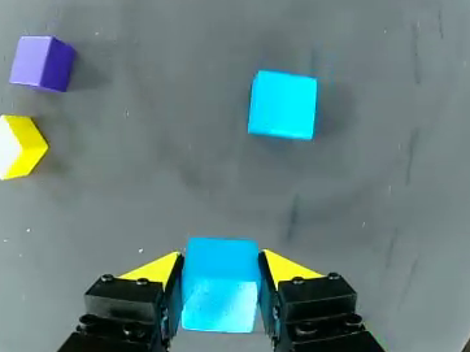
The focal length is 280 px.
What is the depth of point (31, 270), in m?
0.163
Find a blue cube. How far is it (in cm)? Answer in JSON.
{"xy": [283, 99], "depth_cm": 12.7}
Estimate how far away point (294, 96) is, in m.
0.127
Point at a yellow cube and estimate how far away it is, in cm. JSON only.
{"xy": [16, 146], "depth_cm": 12.5}
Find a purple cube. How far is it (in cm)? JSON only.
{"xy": [42, 66], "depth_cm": 12.4}
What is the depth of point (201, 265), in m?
0.091
